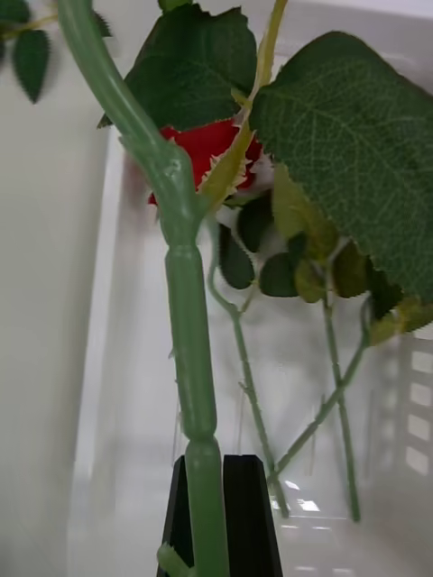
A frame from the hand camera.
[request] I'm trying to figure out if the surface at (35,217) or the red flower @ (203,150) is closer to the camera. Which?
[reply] The red flower @ (203,150) is the nearer one.
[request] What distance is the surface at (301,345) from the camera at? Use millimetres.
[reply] Around 291 mm.
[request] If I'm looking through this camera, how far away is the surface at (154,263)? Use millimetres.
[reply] 287 mm or so.
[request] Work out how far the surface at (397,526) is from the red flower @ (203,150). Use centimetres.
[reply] Best guess: 29.7 cm.
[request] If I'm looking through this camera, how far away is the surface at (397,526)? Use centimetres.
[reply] 25.2 cm from the camera.
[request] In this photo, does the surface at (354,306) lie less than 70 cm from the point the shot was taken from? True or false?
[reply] True.
